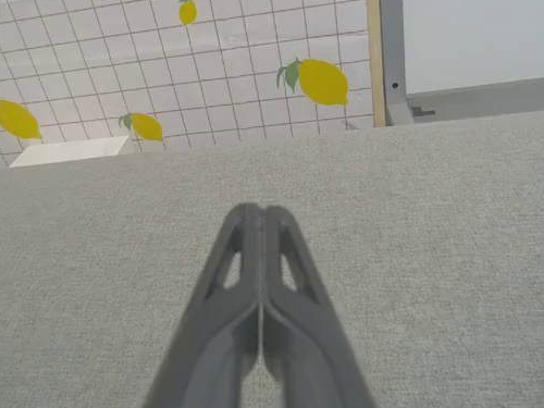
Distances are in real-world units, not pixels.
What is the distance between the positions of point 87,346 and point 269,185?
0.160 metres

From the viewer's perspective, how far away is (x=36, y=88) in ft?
3.171

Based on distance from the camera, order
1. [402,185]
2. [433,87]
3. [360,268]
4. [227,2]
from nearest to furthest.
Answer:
[360,268] → [402,185] → [227,2] → [433,87]

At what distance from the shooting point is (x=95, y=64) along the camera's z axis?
931mm

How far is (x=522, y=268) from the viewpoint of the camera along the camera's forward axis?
269 mm

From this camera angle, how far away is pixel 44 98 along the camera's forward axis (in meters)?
0.977

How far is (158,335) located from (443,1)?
935mm

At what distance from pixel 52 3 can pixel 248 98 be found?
1.220 ft

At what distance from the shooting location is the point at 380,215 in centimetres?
32.2

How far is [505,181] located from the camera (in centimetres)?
33.4

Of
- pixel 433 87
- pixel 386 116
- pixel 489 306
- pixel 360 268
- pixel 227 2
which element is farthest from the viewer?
pixel 433 87

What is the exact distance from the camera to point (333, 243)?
12.04 inches

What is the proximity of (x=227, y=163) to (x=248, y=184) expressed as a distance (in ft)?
0.144

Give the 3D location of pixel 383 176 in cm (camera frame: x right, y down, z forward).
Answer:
(7.4, -1.8, 35.9)

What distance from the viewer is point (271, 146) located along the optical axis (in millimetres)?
427

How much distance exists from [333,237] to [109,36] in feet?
2.409

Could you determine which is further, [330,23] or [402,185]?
[330,23]

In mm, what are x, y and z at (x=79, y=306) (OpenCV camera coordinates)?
(-105, 56, 293)

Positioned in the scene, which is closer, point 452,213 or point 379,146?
point 452,213

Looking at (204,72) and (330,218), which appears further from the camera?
(204,72)

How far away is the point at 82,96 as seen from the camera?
3.183 ft

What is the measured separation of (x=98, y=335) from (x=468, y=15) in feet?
3.170

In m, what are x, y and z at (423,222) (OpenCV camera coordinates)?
(0.086, 0.010, 0.310)
